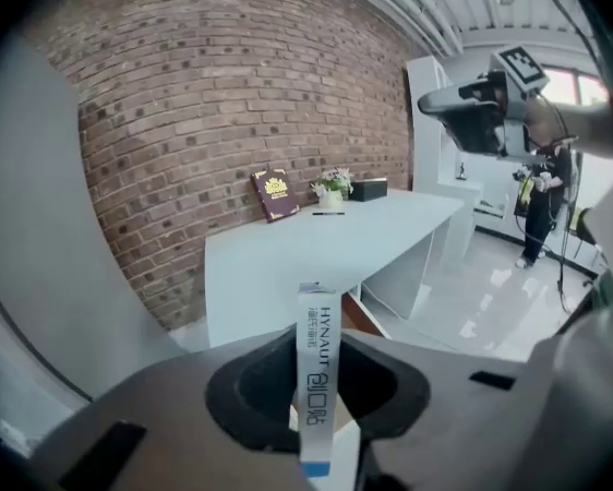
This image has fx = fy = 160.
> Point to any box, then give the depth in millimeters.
(316, 375), 84 millimeters
